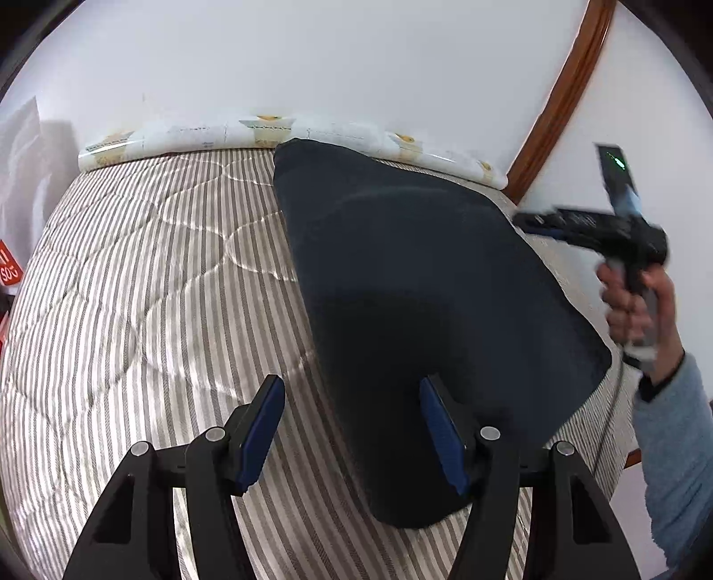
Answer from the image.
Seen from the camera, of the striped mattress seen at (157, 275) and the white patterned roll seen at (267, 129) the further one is the white patterned roll.
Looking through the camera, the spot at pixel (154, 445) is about 11.2cm away.
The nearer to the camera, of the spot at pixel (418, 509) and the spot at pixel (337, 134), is the spot at pixel (418, 509).
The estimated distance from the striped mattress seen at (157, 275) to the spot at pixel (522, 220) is 34.7cm.
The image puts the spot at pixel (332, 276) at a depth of 17.4cm.
